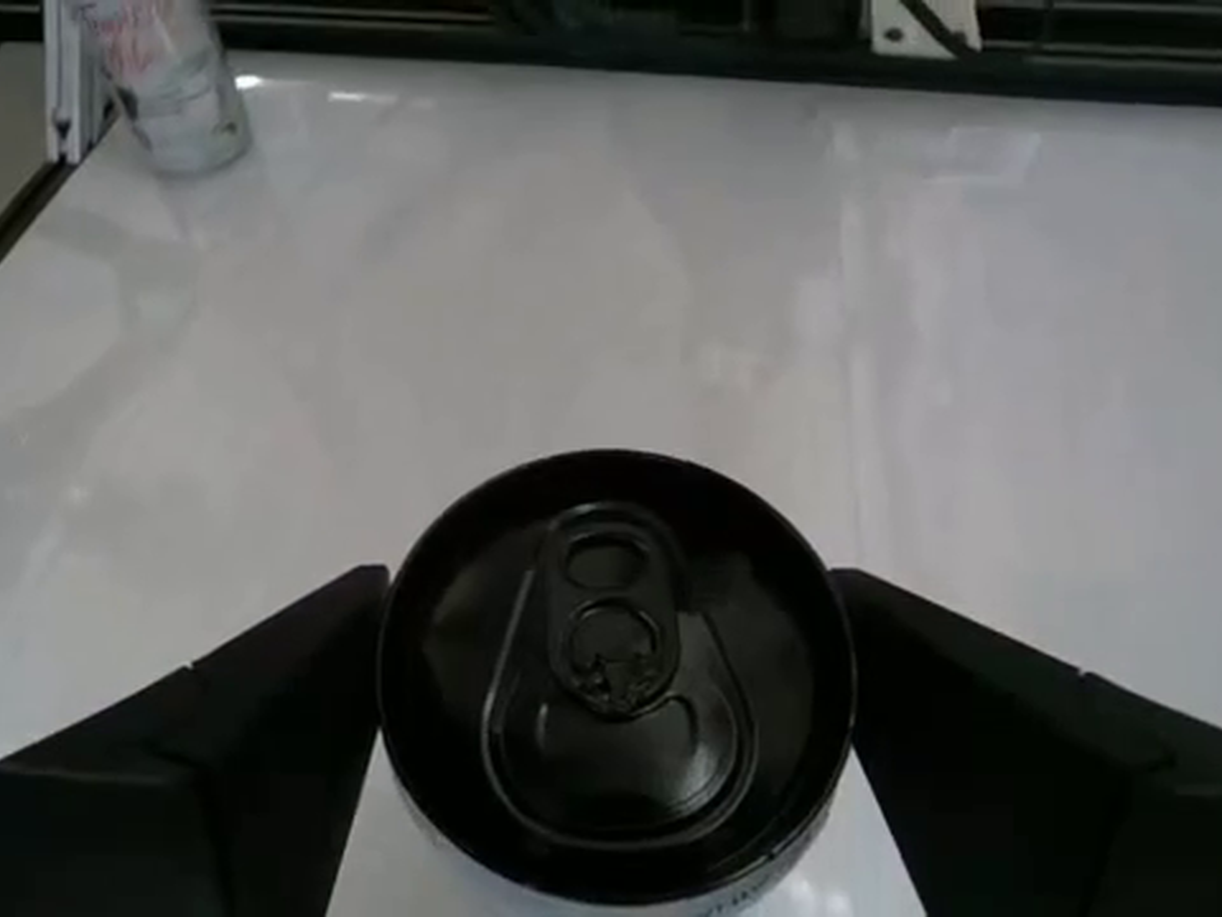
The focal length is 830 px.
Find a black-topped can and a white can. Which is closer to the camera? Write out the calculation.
Black-topped can: pixel (617, 648), depth ~ 9.3 cm
White can: pixel (154, 36), depth ~ 37.9 cm
Compare the depths: 9.3 < 37.9
Closer: black-topped can
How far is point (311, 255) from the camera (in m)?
0.36
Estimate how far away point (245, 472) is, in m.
0.29
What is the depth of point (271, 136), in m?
0.41
